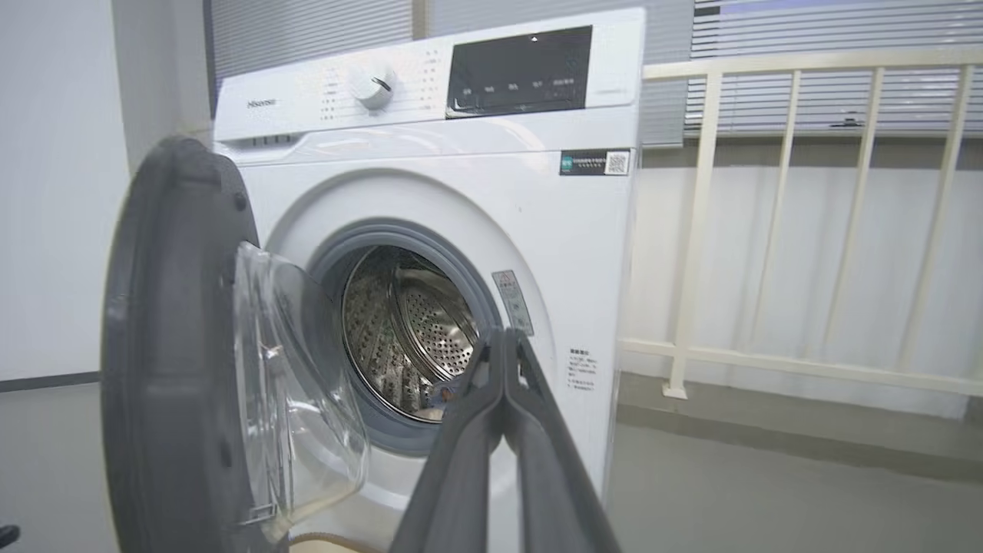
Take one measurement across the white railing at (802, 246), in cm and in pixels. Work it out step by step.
Actual span: about 82.1 cm
Edges: (802, 54), (802, 374)
Apparent span = 374 - 54 = 320 px
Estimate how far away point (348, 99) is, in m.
0.459
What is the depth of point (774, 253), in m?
1.024
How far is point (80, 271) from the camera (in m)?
1.276
